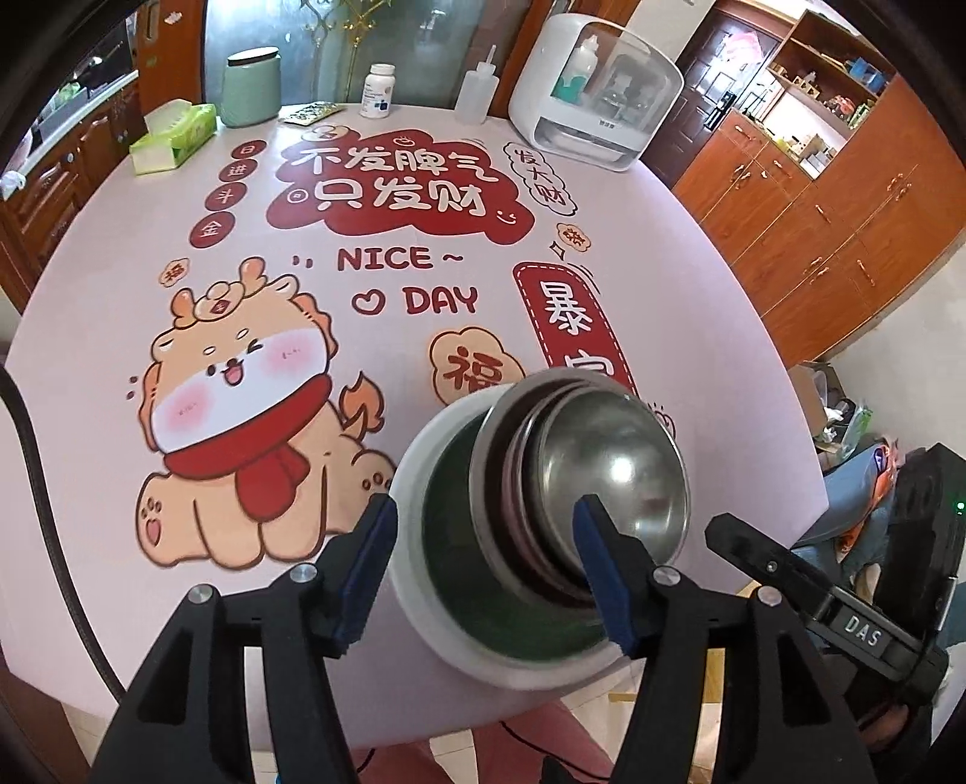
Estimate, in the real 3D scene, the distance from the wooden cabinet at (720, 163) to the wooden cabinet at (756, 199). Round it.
0.34 m
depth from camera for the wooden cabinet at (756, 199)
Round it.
1.33 m
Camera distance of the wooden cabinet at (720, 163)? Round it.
1.46 m
